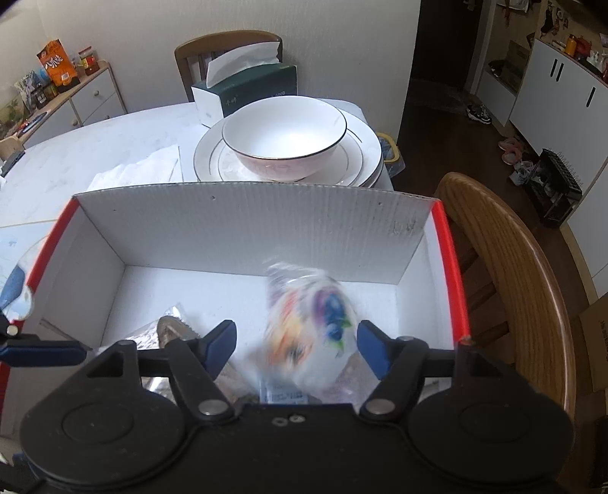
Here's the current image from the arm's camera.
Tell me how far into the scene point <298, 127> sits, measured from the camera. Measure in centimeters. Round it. 27 centimeters
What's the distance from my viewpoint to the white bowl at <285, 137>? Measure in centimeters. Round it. 27 centimeters
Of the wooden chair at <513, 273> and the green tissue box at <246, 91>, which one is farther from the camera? The green tissue box
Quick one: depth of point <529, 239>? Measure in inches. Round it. 9 inches
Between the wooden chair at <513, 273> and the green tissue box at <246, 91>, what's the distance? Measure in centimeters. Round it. 42 centimeters
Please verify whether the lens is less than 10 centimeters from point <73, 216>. No
